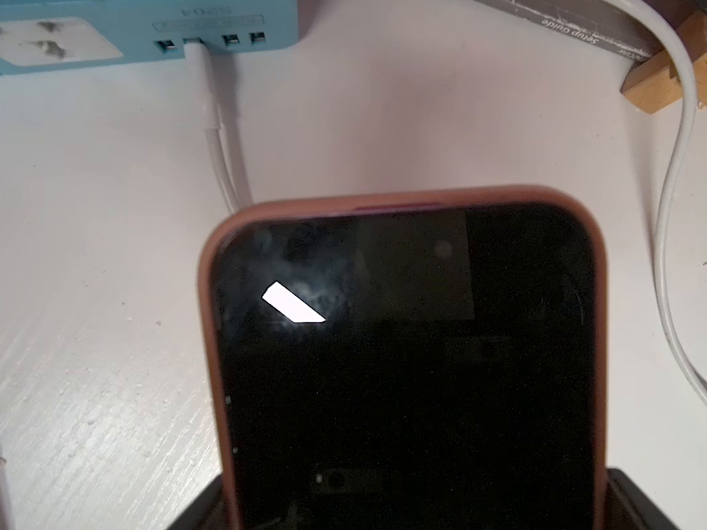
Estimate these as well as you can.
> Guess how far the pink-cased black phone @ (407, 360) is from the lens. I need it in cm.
approx. 7.8 centimetres
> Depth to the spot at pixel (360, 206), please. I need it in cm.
approx. 7.6 centimetres
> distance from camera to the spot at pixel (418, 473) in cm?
approx. 8.1 centimetres
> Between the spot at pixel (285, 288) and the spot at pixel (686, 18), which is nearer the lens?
the spot at pixel (285, 288)
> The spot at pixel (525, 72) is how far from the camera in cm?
approx. 19.1 centimetres
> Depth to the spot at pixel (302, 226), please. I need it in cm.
approx. 7.7 centimetres
